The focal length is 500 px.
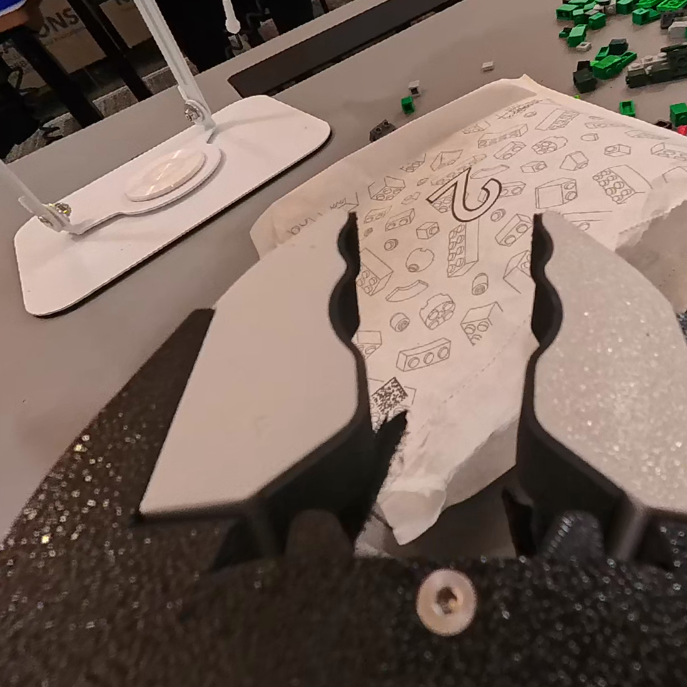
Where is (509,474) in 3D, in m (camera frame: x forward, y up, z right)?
(0.165, -0.041, 0.055)

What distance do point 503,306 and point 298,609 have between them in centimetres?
13.5

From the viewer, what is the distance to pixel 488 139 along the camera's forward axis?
0.820 ft

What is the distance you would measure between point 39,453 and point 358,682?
25.3cm

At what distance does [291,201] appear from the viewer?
268 millimetres

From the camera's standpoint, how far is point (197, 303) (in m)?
0.293

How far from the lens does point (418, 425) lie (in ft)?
0.557

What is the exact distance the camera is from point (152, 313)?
304 mm

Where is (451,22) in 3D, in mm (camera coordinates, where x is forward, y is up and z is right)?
(420, 304, 101)

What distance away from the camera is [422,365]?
0.185 m

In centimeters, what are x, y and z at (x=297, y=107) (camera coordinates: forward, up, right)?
(42.0, 20.6, -3.8)

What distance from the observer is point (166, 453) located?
0.252ft

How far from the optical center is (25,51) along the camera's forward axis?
5.503 feet

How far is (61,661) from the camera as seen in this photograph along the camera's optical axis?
0.201 feet
